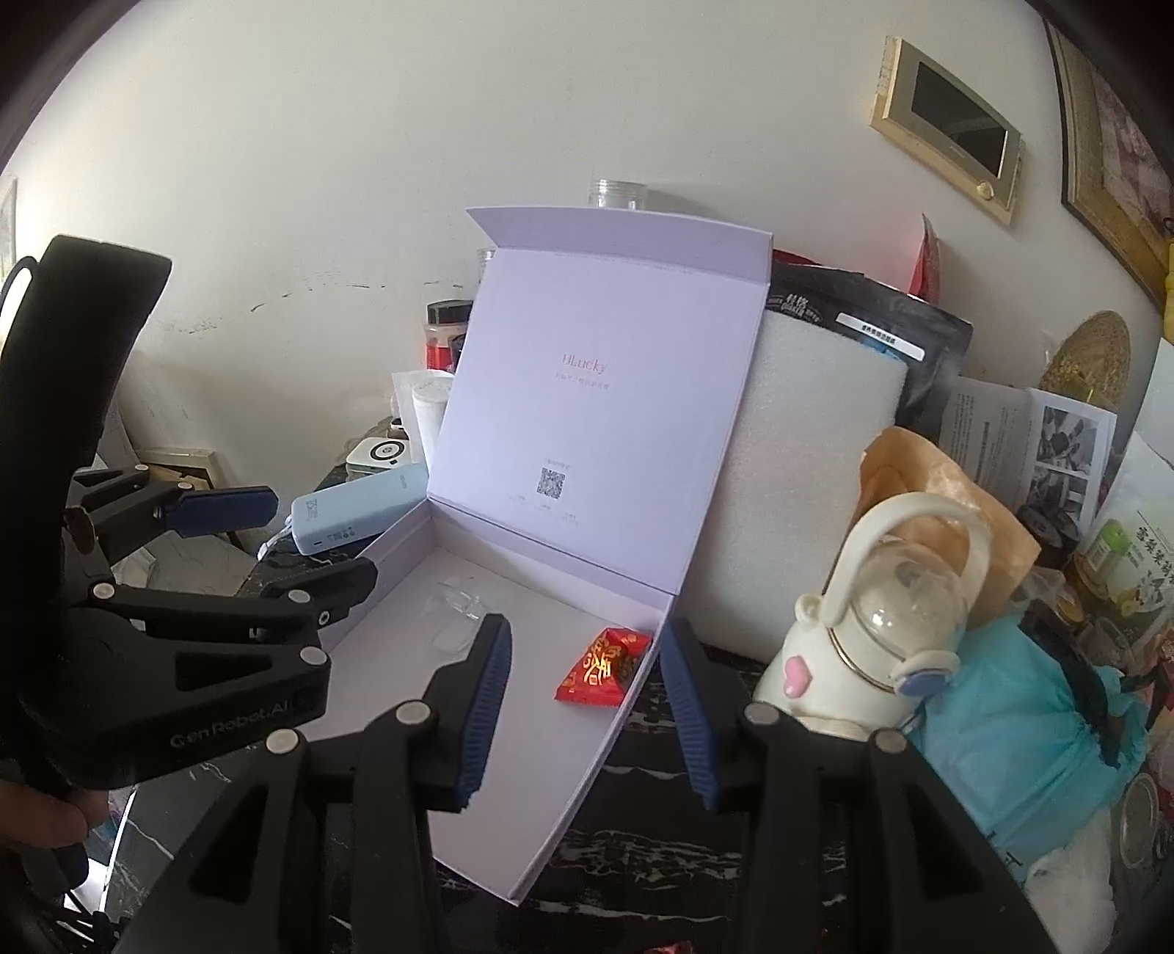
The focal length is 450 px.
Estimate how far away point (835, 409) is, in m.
0.26
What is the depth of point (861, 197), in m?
0.34
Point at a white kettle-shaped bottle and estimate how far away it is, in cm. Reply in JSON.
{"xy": [874, 632], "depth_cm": 17.7}
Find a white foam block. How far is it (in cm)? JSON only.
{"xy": [822, 456], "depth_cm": 26.7}
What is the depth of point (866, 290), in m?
0.27
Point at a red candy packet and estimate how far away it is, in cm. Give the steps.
Location: (604, 666)
Endpoints: (580, 656), (632, 681)
Size in pixels = sqrt((632 - 580)^2 + (681 - 656)^2) = 58 px
Actual size ≈ 3.9 cm
Distance = focal length * actual size / size in pixels = 450 * 3.9 / 58 = 30.3 cm
